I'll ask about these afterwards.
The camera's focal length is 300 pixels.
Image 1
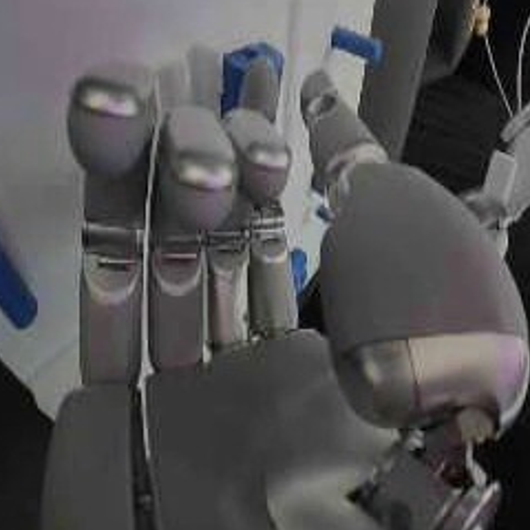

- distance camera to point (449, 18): 94 centimeters
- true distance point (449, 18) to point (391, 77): 102 centimeters
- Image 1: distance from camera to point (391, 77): 41 centimeters
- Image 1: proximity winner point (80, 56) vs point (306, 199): Point (80, 56)
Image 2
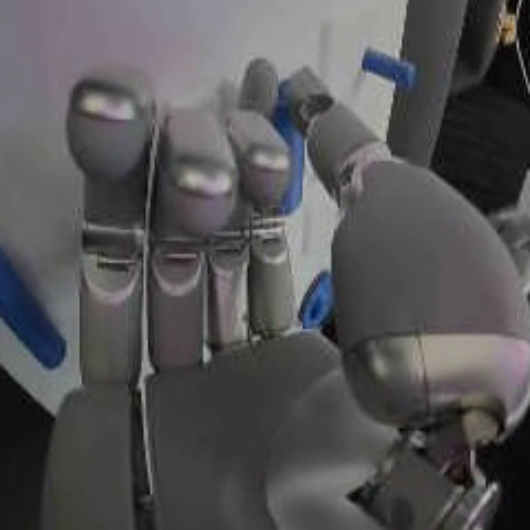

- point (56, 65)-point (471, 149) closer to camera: Point (56, 65)
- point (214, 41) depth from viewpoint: 12 centimeters
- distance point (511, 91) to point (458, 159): 139 centimeters
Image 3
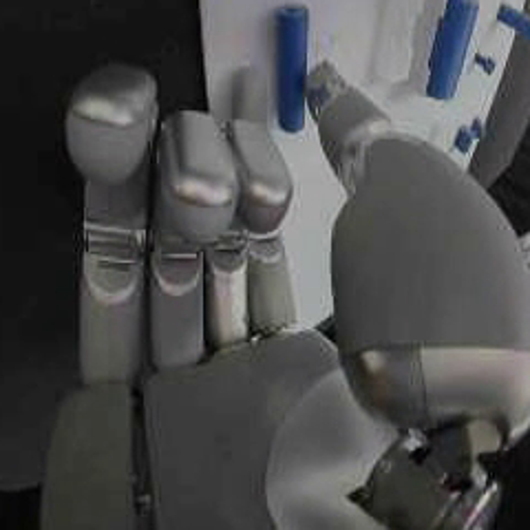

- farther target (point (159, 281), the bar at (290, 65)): The bar at (290, 65)
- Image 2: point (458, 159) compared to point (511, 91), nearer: Point (458, 159)
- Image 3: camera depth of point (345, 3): 12 centimeters
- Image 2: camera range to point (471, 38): 92 centimeters
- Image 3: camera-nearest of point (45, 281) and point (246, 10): Point (246, 10)
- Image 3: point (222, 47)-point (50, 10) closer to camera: Point (50, 10)
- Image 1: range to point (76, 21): 8 centimeters
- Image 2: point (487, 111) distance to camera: 188 centimeters
